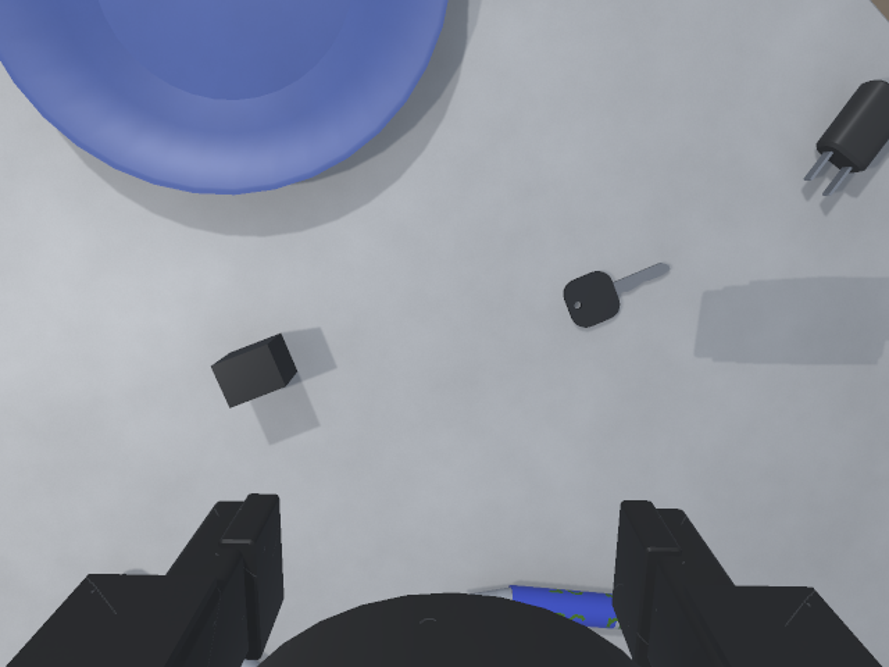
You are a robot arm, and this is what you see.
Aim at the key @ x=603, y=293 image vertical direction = Up.
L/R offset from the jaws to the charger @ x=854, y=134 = 8 inches to the right.
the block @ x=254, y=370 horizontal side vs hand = Left.
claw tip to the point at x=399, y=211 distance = 9 inches.
